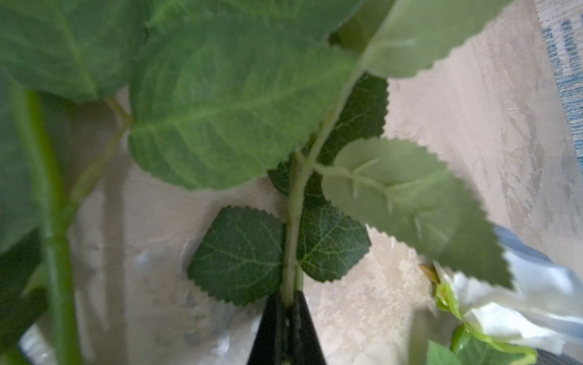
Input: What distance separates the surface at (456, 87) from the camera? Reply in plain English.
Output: The camera sees the surface at (456, 87) at a depth of 16.1 centimeters.
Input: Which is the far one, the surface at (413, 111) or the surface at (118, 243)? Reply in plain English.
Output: Depth comparison of the surface at (413, 111) and the surface at (118, 243): the farther is the surface at (413, 111).
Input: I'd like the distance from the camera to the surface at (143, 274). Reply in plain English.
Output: From the viewpoint of this photo, the surface at (143, 274) is 7.6 centimeters away.
